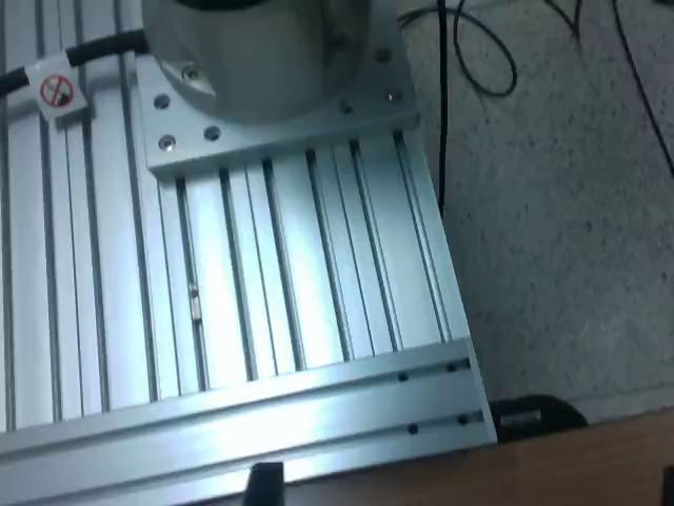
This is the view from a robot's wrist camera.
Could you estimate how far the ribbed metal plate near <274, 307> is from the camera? About 40.3 centimetres
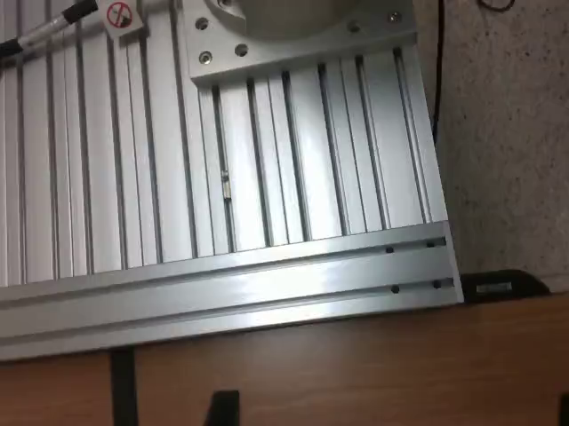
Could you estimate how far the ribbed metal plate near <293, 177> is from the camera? About 42.5 centimetres
